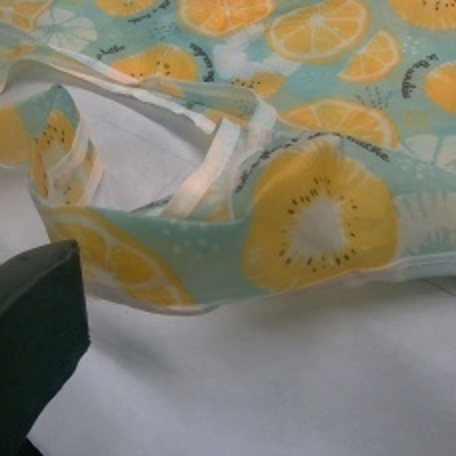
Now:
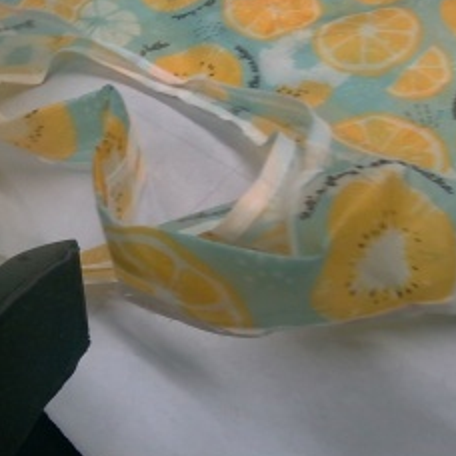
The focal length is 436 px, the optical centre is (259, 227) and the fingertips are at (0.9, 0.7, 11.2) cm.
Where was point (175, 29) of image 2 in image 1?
[131, 32]
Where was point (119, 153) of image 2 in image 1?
[61, 145]
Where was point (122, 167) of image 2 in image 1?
[67, 159]
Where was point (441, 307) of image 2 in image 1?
[384, 273]
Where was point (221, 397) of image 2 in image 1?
[176, 382]
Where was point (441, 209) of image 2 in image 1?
[377, 175]
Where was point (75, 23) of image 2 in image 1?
[32, 32]
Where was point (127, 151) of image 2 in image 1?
[72, 144]
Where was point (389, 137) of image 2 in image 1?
[339, 119]
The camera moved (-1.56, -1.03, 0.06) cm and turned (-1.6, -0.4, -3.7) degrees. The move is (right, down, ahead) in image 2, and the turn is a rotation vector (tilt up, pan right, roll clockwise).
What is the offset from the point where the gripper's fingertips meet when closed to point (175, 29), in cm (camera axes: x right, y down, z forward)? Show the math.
Match in image 1: (131, 32)
Lens distortion: small
With the camera's turn undone = (131, 32) rotated by (1.6, 0.4, 3.7) degrees = (146, 10)
Shift in x = 146 - 175 = -29 px
Pixels from centre = 146 - 259 = -113 px
Depth = (focal length × move right - pixels from centre × move ahead) / shift = (436 × (-1.56) - (-113) × 0.06) / (-29) = (-680.16 - (-6.78)) / (-29) = -673.38 / (-29) = 23.2 cm
Right of the camera = (x - centre x) × depth / focal length = (175 - 259) × 23.2 / 436 = -4.5 cm
Down from the camera = (y - centre y) × depth / focal length = (29 - 227) × 23.2 / 436 = -10.5 cm
Offset = (right, down, depth) - fingertips = (-4.5, -10.5, 23.2) - (0.9, 0.7, 11.2) = (-5.4, -11.2, 12.0) cm
Between the fingers? no
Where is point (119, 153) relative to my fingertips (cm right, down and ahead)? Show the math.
Match in image 1: (61, 145)
Lens distortion: small
With the camera's turn undone = (61, 145) rotated by (1.6, 0.4, 3.7) degrees = (70, 120)
Shift in x = 70 - 119 = -49 px
Pixels from centre = 70 - 259 = -189 px
Depth = (focal length × move right - pixels from centre × move ahead) / shift = (436 × (-1.56) - (-189) × 0.06) / (-49) = (-680.16 - (-11.34)) / (-49) = -668.82 / (-49) = 13.6 cm
Right of the camera = (x - centre x) × depth / focal length = (119 - 259) × 13.6 / 436 = -4.4 cm
Down from the camera = (y - centre y) × depth / focal length = (153 - 227) × 13.6 / 436 = -2.3 cm
Offset = (right, down, depth) - fingertips = (-4.4, -2.3, 13.6) - (0.9, 0.7, 11.2) = (-5.3, -3.0, 2.4) cm
Between the fingers? no
